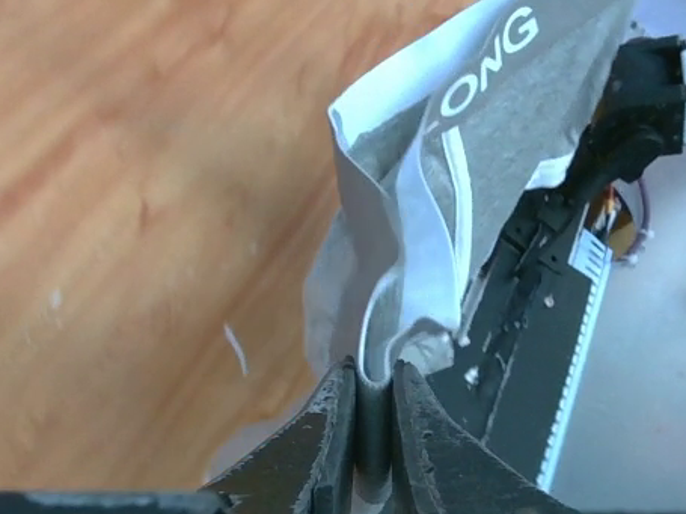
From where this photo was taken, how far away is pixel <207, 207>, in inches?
17.3 inches
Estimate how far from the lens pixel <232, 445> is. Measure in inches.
15.1 inches
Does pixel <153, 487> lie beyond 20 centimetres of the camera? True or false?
true
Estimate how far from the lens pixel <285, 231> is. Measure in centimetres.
45.8 centimetres
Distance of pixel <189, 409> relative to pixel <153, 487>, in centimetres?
4.7 centimetres
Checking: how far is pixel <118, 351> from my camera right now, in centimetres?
37.8 centimetres
